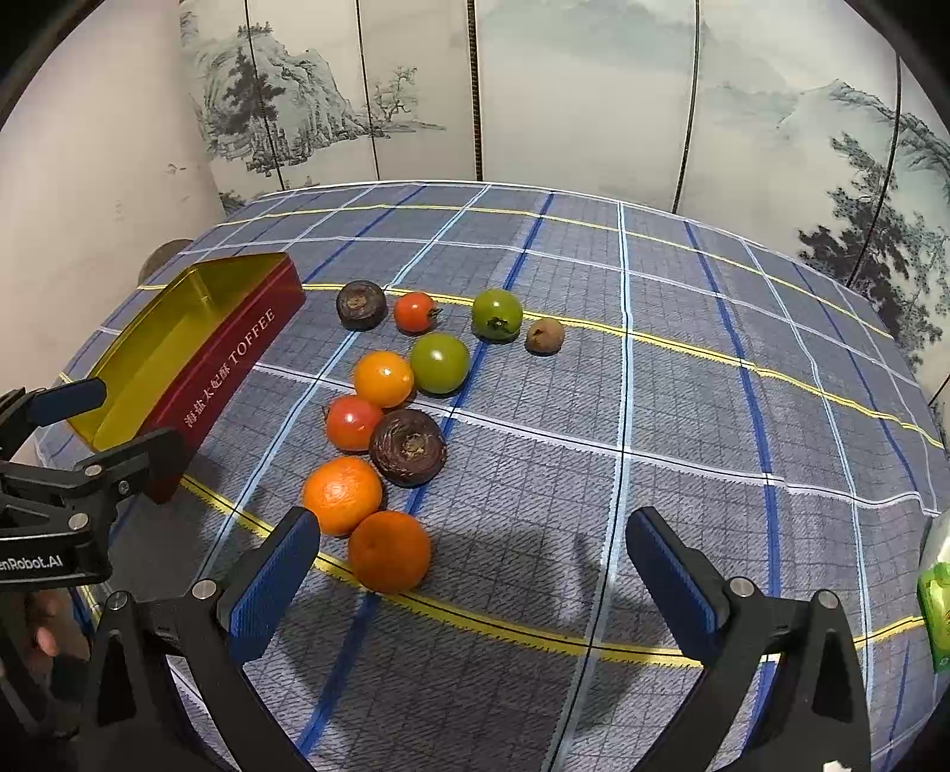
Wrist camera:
Question: Would a leftward swipe starting at the small brown fruit at (545,336), as seen by the camera, head toward the orange tomato at (384,382)?
Answer: Yes.

Question: Seen from the camera, is the motion right or left when the hand shifts sideways from where the small brown fruit at (545,336) is to where the orange tomato at (384,382) is?
Answer: Left.

